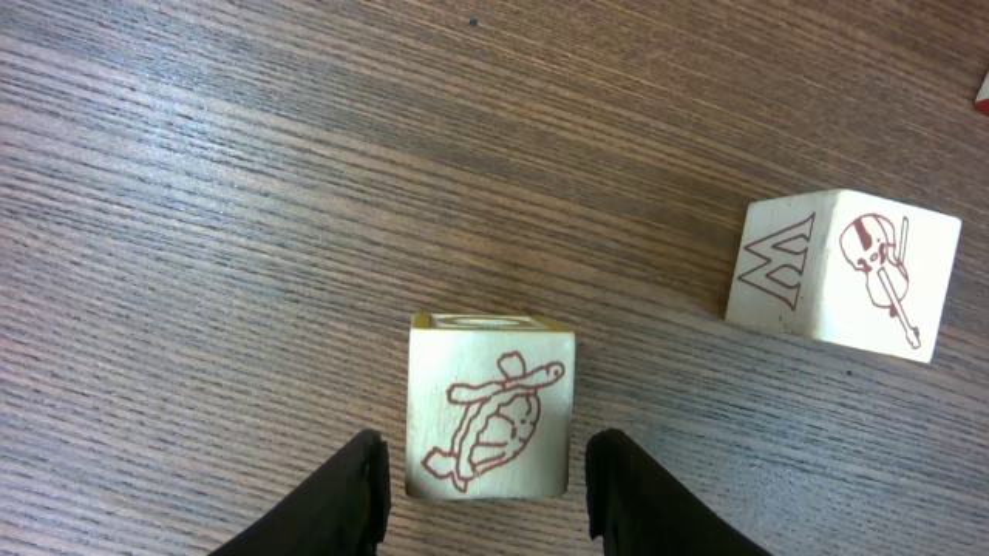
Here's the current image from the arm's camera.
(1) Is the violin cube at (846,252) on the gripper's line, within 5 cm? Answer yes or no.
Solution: no
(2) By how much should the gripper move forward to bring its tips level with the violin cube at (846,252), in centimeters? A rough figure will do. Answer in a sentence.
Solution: The forward offset of the violin cube at (846,252) from the gripper's fingertips along the gripper's axis is 2 cm.
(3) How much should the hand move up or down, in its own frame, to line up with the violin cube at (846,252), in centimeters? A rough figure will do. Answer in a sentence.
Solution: For the arm to point straight at the violin cube at (846,252), its up/down shift in gripper coordinates is 3 cm up.
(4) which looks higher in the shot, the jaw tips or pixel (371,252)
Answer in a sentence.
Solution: In the shot, pixel (371,252) appears higher than the jaw tips.
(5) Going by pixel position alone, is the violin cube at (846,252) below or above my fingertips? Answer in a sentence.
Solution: In the picture, the violin cube at (846,252) is above the fingertips.
